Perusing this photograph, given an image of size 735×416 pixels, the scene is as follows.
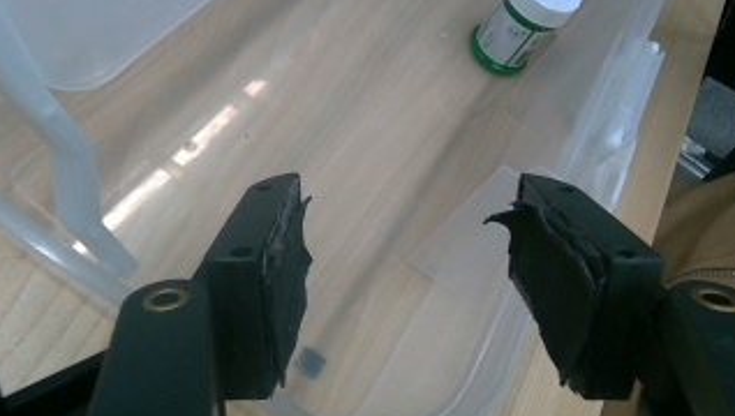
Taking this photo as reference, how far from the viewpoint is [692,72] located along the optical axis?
14.41 inches

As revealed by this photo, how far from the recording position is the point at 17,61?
0.087m

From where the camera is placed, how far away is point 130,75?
9.56 inches

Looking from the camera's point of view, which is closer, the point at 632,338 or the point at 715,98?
the point at 632,338

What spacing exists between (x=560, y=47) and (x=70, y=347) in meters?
0.325

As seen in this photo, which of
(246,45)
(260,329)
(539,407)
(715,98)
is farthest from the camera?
(715,98)

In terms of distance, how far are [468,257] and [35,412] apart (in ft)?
0.683

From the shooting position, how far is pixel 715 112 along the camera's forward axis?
1366mm

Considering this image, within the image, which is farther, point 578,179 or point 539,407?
point 539,407

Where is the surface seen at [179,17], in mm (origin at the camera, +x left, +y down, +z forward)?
(98, -100, 265)

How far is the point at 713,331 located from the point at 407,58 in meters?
0.253

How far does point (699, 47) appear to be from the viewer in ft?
1.254

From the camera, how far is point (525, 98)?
30.8cm

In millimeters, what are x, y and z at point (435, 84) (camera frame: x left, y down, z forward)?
(-40, -72, 293)

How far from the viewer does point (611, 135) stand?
17.0 cm

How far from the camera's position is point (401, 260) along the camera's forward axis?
240 mm

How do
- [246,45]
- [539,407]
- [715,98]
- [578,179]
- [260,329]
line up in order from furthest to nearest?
[715,98] → [246,45] → [539,407] → [578,179] → [260,329]

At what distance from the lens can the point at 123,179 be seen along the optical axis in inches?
8.69

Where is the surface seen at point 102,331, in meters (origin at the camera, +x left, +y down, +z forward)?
(0.103, 0.048, 0.194)

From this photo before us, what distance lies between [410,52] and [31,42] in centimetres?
19.3

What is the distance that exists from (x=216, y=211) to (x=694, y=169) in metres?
1.361

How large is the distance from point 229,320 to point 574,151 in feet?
0.463

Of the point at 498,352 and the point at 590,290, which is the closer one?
the point at 590,290
